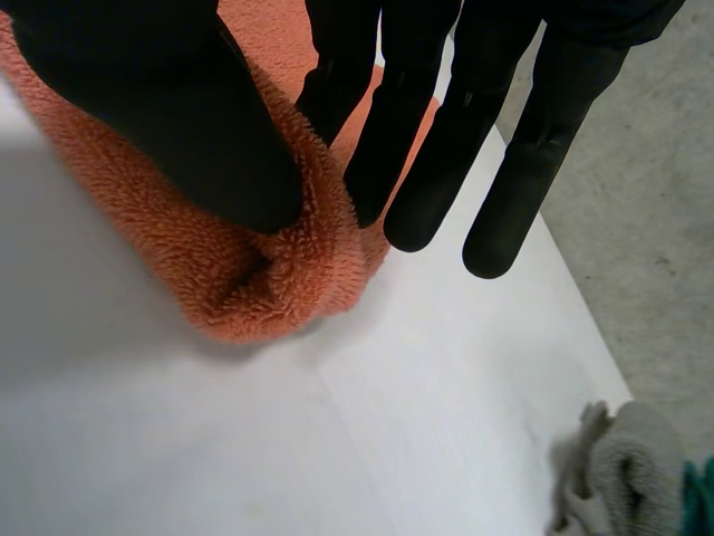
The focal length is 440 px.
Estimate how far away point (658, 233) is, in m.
0.556
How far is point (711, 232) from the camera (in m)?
0.528
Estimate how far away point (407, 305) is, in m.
0.239
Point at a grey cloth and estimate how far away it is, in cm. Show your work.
Pixel: (620, 480)
Endpoints: (565, 468), (681, 468)
Apparent span = 681 - 565 = 116 px
Actual span ≈ 6.9 cm
Distance = focal length · actual span / apparent span = 440 · 6.9 / 116 = 26.2 cm
